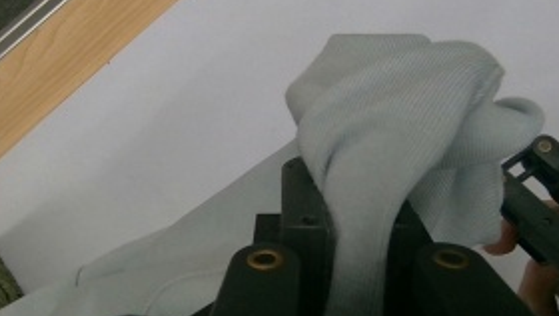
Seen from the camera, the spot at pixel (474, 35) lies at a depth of 34.4 centimetres.
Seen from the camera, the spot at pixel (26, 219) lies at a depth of 35.6 centimetres.
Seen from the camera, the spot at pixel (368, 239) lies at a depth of 8.5 centimetres.
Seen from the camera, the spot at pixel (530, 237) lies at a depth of 16.2 centimetres.
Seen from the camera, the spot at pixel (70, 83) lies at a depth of 40.2 centimetres.
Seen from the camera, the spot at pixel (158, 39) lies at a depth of 37.9 centimetres.
